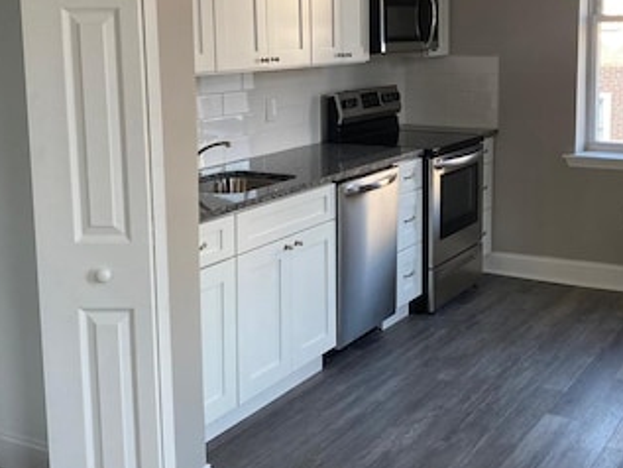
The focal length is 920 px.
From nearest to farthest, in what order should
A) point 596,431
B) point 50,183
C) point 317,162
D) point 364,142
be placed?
point 50,183 < point 596,431 < point 317,162 < point 364,142

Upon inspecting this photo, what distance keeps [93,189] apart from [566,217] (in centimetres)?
352

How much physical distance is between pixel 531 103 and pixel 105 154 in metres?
3.42

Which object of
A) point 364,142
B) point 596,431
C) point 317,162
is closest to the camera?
point 596,431

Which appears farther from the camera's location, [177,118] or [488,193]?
[488,193]

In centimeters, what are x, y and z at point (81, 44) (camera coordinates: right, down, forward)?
(-58, -48, 235)

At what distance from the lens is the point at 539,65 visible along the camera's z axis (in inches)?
204

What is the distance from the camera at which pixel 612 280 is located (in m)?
5.22

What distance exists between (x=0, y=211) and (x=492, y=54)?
3.12 meters

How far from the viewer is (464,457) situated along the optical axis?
3.35m

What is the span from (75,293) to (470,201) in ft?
10.1

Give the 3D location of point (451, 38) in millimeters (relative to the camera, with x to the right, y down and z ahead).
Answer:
(843, -1182, 5447)

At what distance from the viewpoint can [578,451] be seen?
3.35m

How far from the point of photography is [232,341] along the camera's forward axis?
3.50 m

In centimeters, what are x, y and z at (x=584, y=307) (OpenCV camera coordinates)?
(148, 40, 493)

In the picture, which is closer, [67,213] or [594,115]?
[67,213]

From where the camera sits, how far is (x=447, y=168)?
481cm

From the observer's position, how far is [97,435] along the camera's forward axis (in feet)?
8.52

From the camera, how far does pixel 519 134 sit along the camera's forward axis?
5.34 metres

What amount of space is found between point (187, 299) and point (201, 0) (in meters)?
1.19

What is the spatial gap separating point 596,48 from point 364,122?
4.66 feet

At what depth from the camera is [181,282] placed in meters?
2.88

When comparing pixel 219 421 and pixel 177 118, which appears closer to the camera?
pixel 177 118
